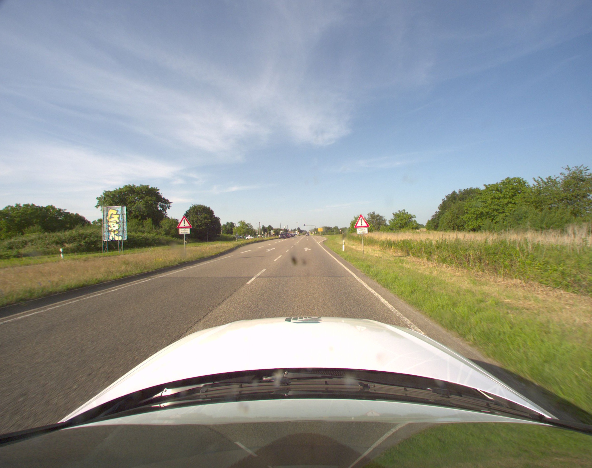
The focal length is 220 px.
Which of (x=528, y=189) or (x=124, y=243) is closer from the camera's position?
(x=124, y=243)

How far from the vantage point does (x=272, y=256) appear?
14.8 m

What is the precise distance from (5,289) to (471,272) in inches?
526

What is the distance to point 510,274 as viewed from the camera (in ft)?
24.5

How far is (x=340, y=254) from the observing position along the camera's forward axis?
1466 centimetres

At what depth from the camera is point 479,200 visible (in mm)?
46882

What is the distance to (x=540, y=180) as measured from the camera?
36078 millimetres

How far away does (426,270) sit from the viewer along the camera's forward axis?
8.65 m

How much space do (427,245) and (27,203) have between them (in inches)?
3125

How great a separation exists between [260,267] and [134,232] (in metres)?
48.7

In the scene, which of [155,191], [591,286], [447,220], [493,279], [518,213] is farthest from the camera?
[155,191]

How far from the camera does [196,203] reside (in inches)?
2483

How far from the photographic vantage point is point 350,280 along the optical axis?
7110 millimetres

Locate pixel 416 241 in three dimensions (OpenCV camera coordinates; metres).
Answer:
(7.28, 0.56, 13.83)

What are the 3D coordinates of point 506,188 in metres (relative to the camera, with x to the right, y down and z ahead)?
(41.38, -8.67, 44.50)

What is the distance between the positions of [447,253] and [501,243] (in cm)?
226

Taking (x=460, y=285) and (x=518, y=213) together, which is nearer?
(x=460, y=285)

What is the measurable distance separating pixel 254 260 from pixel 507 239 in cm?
1149

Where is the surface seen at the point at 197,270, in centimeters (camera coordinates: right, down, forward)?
(-433, 157, 933)

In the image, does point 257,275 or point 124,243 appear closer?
point 257,275

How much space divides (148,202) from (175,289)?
62.1m

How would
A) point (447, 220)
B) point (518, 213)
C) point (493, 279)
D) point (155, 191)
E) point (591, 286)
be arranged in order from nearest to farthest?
point (591, 286)
point (493, 279)
point (518, 213)
point (447, 220)
point (155, 191)

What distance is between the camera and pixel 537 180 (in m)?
35.9
